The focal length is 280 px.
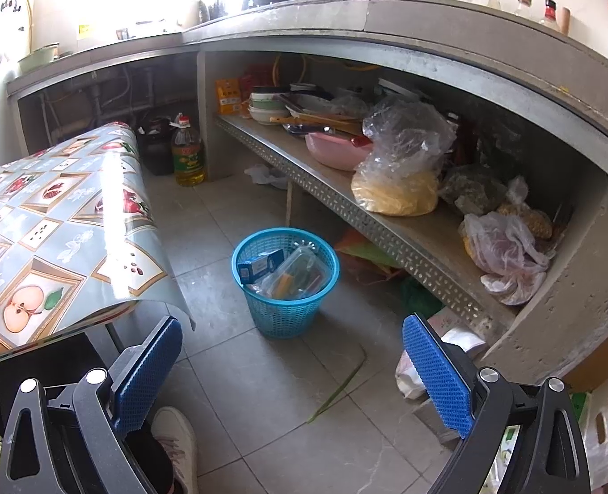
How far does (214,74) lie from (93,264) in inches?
43.05

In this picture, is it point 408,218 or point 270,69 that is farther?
point 270,69

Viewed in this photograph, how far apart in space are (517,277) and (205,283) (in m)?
0.828

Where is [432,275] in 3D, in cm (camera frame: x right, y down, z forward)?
(23.8, 5.2, 46.9)

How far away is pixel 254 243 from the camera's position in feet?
2.286

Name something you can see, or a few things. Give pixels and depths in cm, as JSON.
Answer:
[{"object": "oil bottle", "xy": [186, 153], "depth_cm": 116.1}, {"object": "metal shelf", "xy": [375, 217], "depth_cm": 55.1}, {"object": "blue box", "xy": [259, 265], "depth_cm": 59.8}, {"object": "crumpled white scrap", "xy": [266, 174], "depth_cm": 130.2}, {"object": "shoe", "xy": [179, 453], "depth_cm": 39.5}, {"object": "blue plastic waste basket", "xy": [286, 282], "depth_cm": 65.4}]

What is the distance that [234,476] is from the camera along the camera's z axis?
43.2cm

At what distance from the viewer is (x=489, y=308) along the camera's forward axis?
1.271 feet

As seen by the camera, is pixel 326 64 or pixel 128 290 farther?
pixel 326 64

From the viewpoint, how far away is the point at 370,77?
0.864 meters

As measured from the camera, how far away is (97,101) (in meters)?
1.070

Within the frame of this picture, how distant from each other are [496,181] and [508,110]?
1.032ft

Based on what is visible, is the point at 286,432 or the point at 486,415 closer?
the point at 486,415

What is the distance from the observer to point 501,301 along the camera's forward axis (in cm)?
39.1

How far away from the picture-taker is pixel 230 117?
3.388ft

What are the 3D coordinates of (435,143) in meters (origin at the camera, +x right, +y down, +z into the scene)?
(0.239, -0.186, 0.434)

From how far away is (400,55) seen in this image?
32.1 centimetres

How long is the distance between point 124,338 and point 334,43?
0.889 meters
